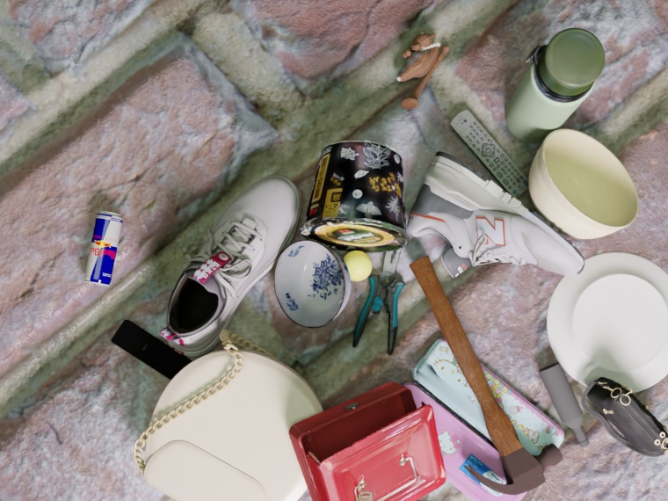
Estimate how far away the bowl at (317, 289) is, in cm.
103.0
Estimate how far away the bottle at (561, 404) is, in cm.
105.0
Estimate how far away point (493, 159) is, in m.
1.066
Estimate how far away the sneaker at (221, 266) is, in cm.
99.9
